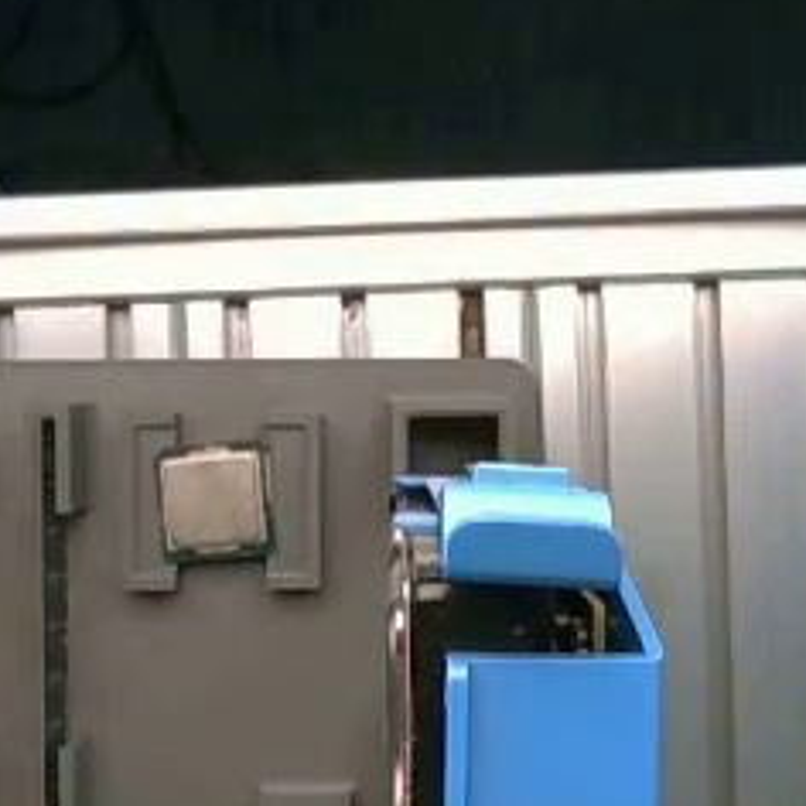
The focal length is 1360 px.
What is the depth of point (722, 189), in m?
0.46
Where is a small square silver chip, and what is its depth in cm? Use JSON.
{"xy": [213, 490], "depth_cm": 43.9}
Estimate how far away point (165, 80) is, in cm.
129.0
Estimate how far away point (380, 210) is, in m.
0.46
